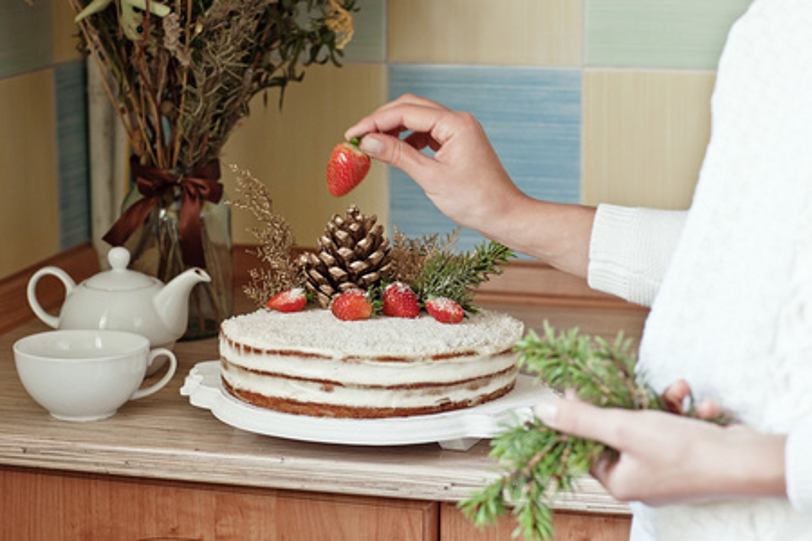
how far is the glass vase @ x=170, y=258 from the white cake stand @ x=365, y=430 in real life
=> About 0.40 m, straight-line.
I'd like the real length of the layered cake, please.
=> I'd say 0.24 m.
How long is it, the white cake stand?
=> I'd guess 0.28 m.
